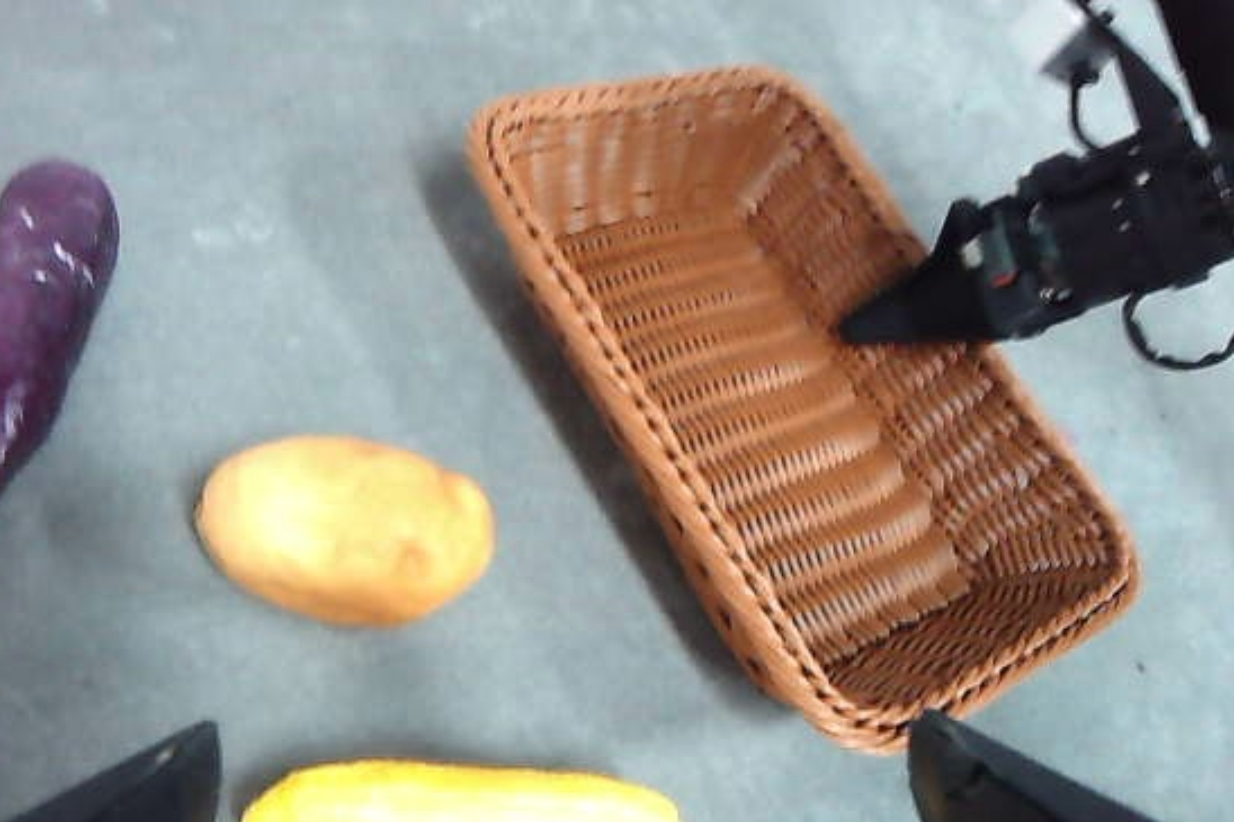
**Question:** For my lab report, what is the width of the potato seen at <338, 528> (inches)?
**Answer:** roughly 2.3 inches

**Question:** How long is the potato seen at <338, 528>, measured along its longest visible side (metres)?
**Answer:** Estimated 0.090 metres.

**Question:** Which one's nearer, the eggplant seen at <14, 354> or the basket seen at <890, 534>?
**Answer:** The eggplant sits closer.

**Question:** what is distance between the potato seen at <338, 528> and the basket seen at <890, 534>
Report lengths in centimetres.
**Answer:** approx 26.0 centimetres

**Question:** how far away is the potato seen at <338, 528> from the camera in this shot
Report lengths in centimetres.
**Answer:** It's roughly 30.9 centimetres from the lens.

